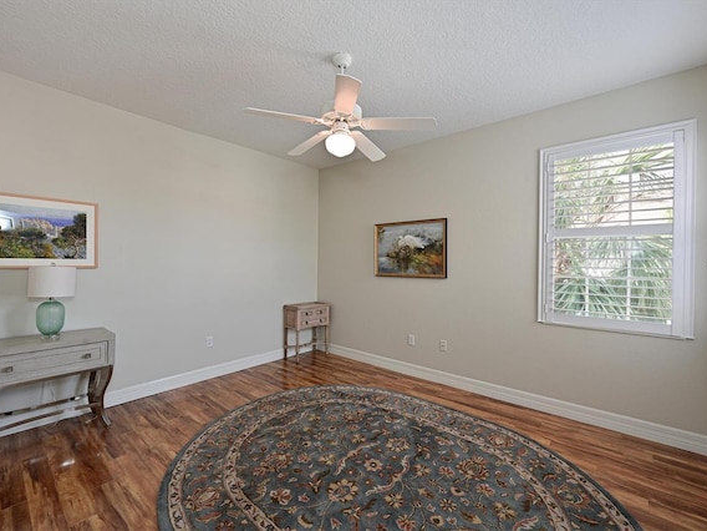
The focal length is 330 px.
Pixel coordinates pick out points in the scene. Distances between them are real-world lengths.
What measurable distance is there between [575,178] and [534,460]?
2302mm

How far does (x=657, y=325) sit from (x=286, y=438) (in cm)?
297

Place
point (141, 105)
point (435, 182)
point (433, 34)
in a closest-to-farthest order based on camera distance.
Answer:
1. point (433, 34)
2. point (141, 105)
3. point (435, 182)

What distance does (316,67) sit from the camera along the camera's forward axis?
2.41m

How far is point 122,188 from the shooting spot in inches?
124

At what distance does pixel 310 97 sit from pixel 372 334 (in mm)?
2909

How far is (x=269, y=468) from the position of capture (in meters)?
2.14

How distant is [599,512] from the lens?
1.79 m

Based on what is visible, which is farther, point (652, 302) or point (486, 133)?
point (486, 133)

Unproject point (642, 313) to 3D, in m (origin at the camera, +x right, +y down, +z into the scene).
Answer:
(2.28, 0.38, 2.57)

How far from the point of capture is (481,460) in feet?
7.29

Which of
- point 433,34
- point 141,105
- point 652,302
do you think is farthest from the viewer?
point 141,105

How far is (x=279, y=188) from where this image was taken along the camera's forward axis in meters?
4.53

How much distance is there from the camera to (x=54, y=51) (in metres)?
2.25

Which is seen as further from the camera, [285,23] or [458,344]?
[458,344]

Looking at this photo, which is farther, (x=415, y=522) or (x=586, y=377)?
(x=586, y=377)

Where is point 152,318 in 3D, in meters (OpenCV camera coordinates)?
(-2.07, 0.54, 3.36)

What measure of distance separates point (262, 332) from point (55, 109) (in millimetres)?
3026

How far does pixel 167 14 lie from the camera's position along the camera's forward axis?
6.25 ft

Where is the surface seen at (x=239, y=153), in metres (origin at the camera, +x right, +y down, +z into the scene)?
(-1.42, -1.38, 4.06)

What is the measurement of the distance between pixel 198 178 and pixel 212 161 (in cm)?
28

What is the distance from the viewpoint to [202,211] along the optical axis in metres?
3.74

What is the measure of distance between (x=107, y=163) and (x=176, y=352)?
198cm
